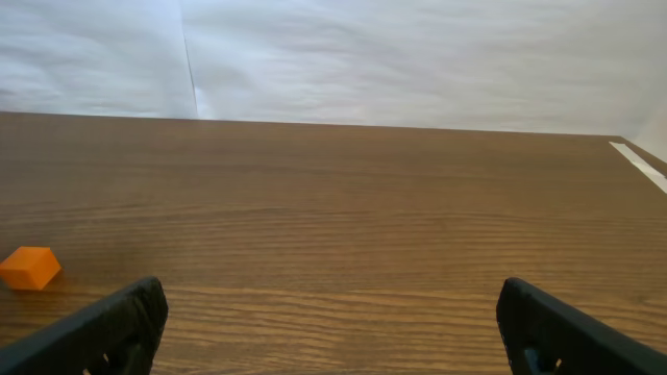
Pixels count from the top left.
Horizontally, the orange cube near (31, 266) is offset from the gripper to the left.
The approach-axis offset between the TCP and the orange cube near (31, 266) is 0.117m.
